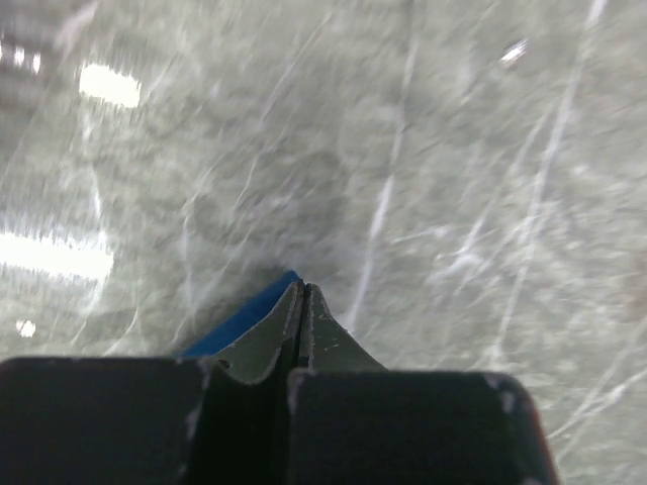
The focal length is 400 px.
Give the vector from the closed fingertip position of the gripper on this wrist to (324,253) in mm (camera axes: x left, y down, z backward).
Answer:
(-7, -14, -47)

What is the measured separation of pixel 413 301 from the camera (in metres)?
0.224

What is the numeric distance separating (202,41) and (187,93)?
20 mm

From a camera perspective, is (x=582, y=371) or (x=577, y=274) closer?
(x=577, y=274)

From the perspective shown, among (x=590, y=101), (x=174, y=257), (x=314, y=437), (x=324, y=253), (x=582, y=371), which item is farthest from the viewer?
(x=582, y=371)

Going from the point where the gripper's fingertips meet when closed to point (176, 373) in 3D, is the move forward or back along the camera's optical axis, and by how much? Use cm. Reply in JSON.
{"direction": "back", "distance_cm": 11.6}

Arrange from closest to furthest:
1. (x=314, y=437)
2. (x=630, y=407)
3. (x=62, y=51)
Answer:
(x=314, y=437) < (x=62, y=51) < (x=630, y=407)

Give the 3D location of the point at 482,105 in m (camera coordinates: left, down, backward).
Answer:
(-0.081, -0.070, -0.198)

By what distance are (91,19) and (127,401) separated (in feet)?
0.508

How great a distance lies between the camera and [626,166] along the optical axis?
9.57 inches

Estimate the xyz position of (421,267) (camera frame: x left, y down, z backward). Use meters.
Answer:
(-0.054, 0.012, -0.218)

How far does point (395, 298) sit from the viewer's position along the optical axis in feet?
0.719

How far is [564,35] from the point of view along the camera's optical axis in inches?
7.86

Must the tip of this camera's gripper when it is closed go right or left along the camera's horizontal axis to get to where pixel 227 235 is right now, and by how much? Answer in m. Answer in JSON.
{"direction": "left", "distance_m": 0.036}

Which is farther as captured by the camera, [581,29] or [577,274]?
[577,274]

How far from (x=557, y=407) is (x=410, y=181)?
0.771ft

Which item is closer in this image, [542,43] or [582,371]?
[542,43]

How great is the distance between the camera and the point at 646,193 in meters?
0.257

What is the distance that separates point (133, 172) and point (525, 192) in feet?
0.664

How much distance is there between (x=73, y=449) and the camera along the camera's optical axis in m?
0.029

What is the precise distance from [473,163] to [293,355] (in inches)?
6.45

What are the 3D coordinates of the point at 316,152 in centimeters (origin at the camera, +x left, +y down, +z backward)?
(0.2, -4.2, -17.8)

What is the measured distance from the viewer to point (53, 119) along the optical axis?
143mm

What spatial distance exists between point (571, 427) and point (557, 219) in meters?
0.193

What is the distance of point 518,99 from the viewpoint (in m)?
0.203

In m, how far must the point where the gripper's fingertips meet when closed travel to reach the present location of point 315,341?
0.060

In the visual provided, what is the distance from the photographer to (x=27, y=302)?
0.160m
